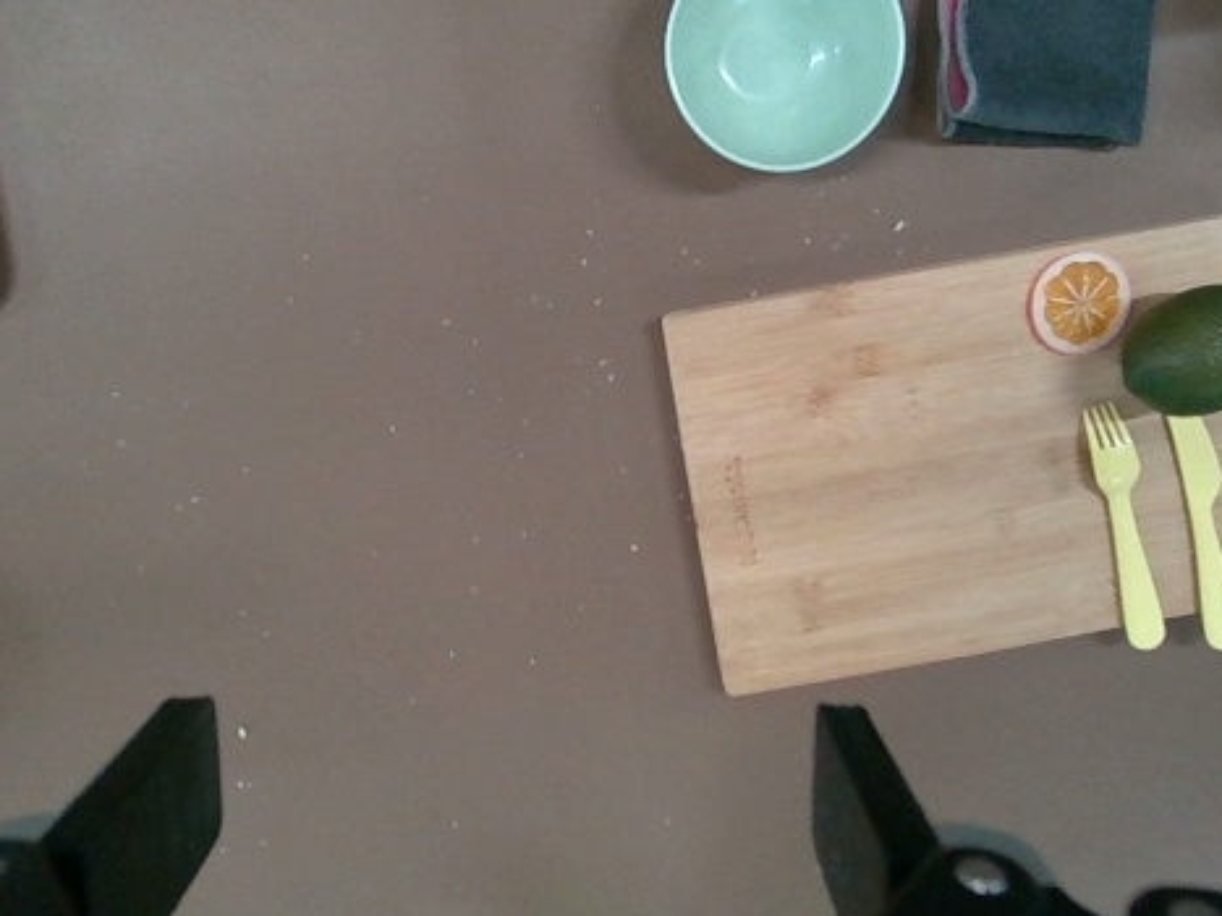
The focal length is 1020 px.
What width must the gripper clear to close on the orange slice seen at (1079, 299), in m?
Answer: 0.06 m
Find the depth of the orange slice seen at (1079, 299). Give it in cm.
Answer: 56 cm
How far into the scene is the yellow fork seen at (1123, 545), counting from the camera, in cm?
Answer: 59 cm
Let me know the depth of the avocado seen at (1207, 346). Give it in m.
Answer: 0.52 m
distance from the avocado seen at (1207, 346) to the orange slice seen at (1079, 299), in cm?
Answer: 7 cm
